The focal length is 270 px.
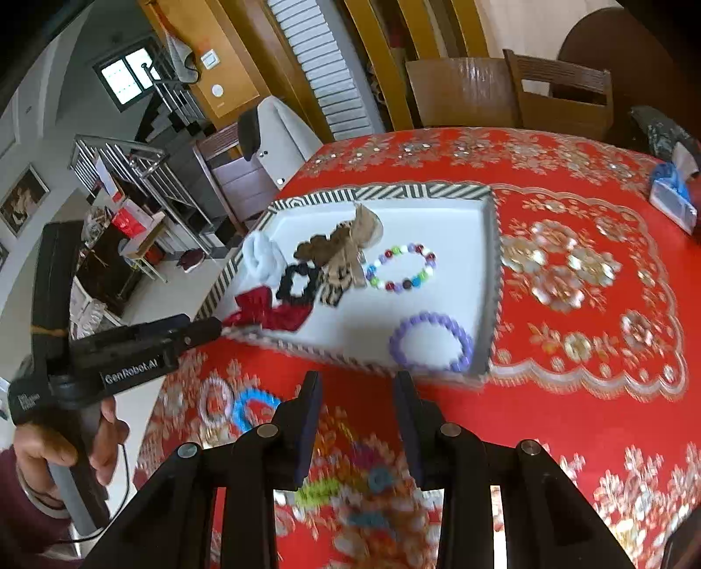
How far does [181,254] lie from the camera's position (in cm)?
235.9

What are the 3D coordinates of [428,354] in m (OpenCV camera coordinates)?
(0.064, 0.037, 0.221)

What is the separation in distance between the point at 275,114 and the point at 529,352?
35.81 inches

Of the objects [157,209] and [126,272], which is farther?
[126,272]

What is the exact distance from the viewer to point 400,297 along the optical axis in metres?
0.263

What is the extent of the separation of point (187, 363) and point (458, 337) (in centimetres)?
34.1

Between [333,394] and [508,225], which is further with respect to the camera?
[508,225]

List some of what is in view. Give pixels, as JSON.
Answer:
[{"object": "distant window", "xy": [125, 79]}]

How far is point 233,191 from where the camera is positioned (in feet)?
3.024

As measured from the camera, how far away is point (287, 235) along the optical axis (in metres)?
0.392

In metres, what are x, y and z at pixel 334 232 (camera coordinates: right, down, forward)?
(-0.023, -0.094, 0.316)

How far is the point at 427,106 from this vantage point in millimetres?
736

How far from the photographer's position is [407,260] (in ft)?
0.936

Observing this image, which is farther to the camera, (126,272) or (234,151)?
(126,272)

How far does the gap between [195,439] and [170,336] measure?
19.8 cm

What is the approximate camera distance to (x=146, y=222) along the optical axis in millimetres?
1923

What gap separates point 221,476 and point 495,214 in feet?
0.988

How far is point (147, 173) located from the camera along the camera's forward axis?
52.15 inches
